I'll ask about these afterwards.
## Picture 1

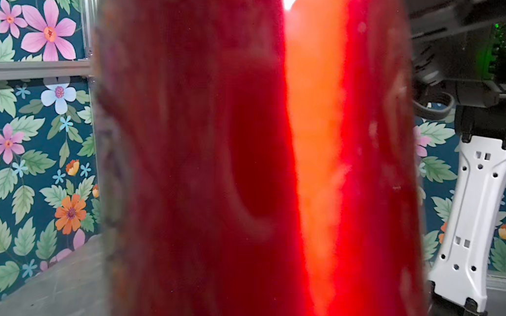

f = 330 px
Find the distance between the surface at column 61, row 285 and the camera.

~0.717 metres

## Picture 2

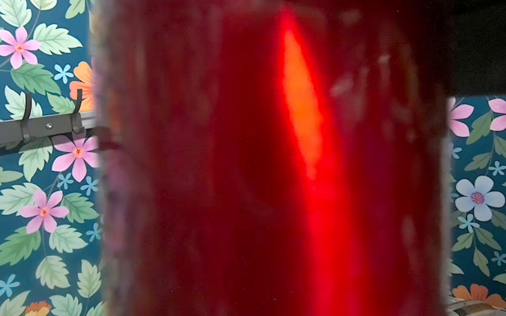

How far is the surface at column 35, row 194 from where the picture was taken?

~0.607 metres

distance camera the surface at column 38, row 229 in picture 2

~0.616 metres

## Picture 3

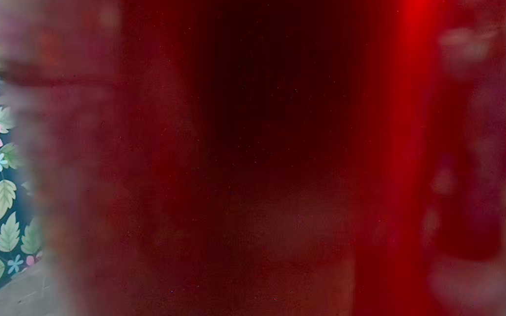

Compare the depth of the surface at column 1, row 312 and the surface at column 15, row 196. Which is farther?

The surface at column 15, row 196

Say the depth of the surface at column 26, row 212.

~0.763 metres

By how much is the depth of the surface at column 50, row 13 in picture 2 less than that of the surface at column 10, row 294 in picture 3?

0.094 metres

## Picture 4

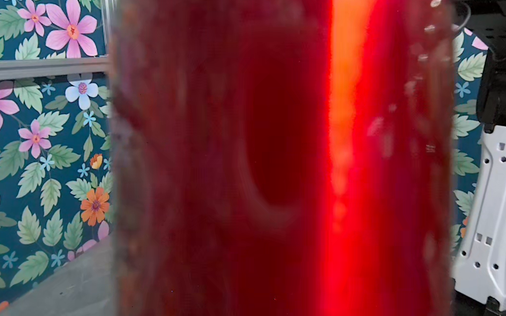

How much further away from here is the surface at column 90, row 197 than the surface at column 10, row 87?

~0.195 metres

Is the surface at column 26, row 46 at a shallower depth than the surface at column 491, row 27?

Nope

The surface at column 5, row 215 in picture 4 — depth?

~0.680 metres

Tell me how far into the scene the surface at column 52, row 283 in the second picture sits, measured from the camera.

~0.640 metres

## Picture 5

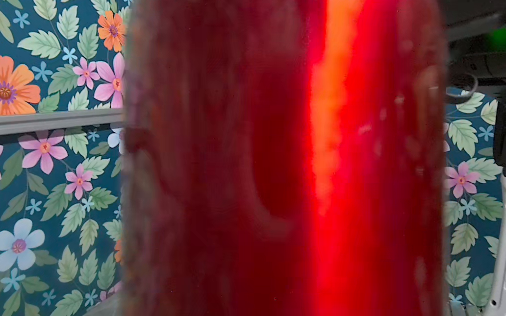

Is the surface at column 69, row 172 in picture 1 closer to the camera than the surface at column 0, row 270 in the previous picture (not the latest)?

Nope

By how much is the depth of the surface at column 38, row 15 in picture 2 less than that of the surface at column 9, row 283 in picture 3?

0.135 metres

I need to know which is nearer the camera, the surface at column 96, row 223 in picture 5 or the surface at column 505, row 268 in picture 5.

The surface at column 505, row 268 in picture 5

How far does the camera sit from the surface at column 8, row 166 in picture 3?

~0.716 metres

